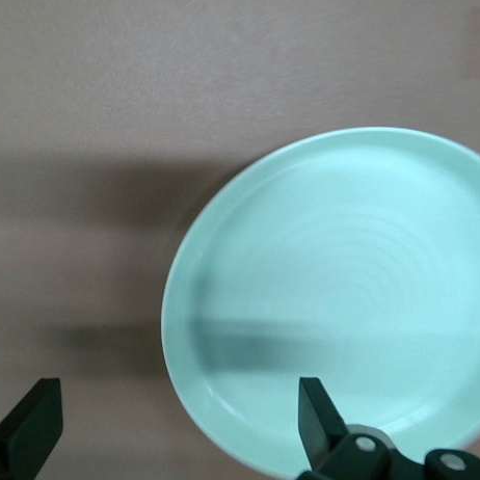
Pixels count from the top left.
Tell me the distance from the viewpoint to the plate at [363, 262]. About 0.197 metres.
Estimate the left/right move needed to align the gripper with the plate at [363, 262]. 0.087 metres right.
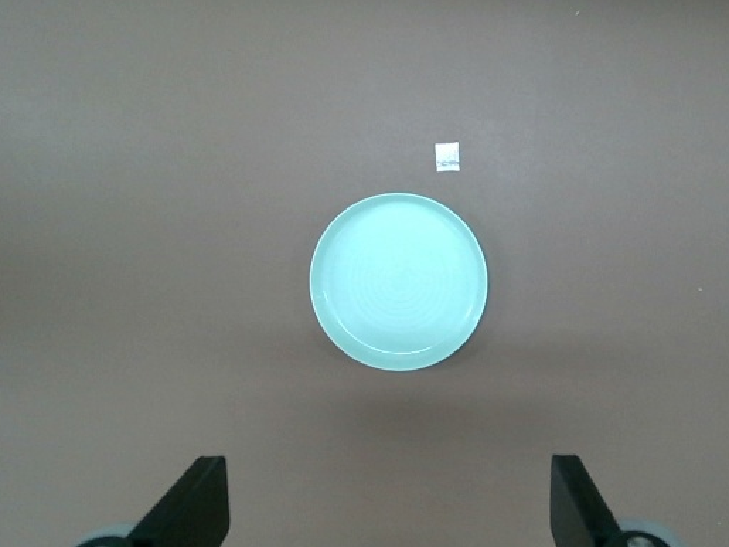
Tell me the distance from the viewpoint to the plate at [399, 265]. About 0.575 metres.
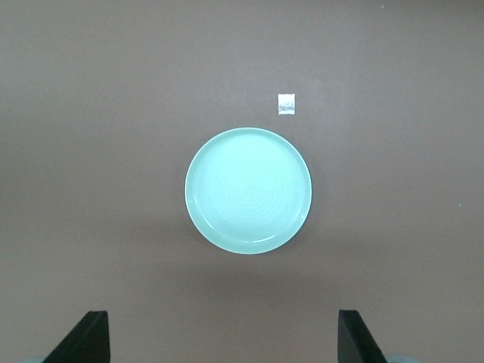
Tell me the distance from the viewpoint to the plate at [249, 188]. About 0.577 metres.
